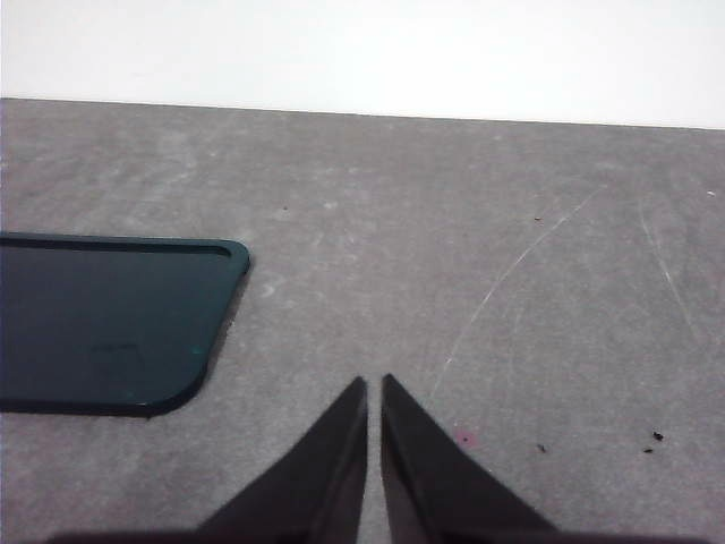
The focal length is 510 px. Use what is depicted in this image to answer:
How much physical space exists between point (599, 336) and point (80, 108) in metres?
0.666

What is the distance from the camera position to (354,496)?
0.099 metres

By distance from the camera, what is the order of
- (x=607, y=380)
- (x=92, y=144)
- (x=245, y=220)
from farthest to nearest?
(x=92, y=144)
(x=245, y=220)
(x=607, y=380)

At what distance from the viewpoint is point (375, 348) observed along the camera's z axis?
0.306 m

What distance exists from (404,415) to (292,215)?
1.180ft

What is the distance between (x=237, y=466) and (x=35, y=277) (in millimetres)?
216

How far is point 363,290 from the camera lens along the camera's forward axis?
0.355m

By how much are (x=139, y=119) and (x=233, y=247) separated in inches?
13.96

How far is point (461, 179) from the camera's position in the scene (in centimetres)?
52.5

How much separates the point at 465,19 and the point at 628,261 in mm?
387

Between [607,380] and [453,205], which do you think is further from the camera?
[453,205]

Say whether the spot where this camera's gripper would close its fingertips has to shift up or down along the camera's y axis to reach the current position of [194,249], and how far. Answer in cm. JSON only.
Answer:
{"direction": "up", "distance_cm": 4.5}

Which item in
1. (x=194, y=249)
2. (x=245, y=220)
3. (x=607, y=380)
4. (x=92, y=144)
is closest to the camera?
(x=607, y=380)

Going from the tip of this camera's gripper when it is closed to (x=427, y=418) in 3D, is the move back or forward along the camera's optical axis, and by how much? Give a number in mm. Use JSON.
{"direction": "back", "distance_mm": 24}

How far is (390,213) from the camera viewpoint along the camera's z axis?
456 millimetres

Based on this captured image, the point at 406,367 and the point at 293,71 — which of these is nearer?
the point at 406,367

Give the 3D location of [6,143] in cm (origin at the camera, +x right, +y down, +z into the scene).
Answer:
(-39.3, -13.7, 55.0)

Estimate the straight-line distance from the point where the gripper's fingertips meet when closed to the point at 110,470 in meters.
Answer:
0.171

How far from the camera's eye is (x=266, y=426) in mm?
255

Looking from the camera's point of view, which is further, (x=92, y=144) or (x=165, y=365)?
(x=92, y=144)

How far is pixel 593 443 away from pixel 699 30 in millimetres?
606

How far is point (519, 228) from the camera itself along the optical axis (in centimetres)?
44.2

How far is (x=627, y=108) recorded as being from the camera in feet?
2.228

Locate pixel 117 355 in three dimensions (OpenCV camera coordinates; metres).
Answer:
(-0.142, 0.047, 0.287)

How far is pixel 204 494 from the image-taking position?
22.4 centimetres

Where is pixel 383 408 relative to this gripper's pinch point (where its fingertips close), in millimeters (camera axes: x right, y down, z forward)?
(2, -1, -16)

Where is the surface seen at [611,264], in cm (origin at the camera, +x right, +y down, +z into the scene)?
(18.7, -0.5, 40.0)
